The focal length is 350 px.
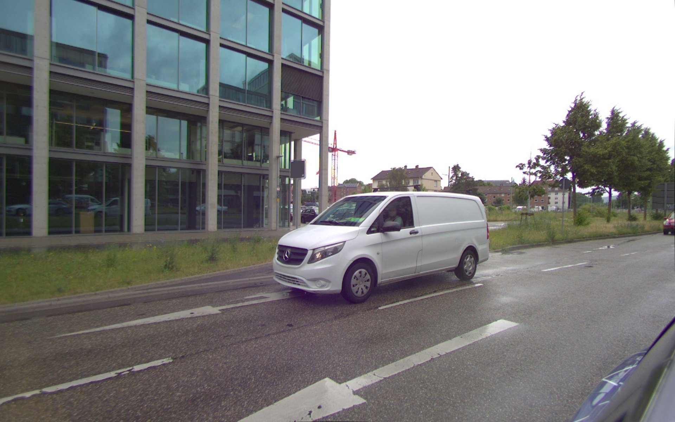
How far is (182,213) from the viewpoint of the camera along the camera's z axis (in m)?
20.7

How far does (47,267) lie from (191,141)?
1611cm

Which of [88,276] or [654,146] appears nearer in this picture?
[88,276]

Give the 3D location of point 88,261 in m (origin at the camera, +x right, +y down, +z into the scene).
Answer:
(-5.87, 1.26, 8.39)

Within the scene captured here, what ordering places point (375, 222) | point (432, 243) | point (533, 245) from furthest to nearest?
point (533, 245)
point (432, 243)
point (375, 222)

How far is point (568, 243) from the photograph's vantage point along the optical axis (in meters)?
15.8

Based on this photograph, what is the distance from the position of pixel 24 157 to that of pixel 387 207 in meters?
18.2

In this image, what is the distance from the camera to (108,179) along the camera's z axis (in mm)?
18266

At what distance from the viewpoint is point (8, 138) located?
52.2 ft

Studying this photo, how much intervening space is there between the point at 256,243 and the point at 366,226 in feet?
19.8

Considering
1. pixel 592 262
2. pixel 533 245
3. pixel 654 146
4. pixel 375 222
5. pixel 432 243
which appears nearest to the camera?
pixel 375 222

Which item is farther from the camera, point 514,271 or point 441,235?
point 514,271

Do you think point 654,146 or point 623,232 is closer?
point 623,232

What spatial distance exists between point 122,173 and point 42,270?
571 inches

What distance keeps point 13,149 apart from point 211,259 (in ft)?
44.7

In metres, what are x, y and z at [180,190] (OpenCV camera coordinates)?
(-9.00, -0.94, 20.53)

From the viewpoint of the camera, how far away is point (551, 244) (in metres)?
15.3

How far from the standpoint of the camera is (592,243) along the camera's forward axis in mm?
15621

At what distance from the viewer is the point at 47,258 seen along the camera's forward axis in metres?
8.43

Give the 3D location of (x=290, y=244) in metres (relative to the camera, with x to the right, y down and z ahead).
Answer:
(-0.80, 0.68, 6.50)

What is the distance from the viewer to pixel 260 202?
23.9m

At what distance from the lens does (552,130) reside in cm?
2710

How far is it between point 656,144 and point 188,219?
47837 mm
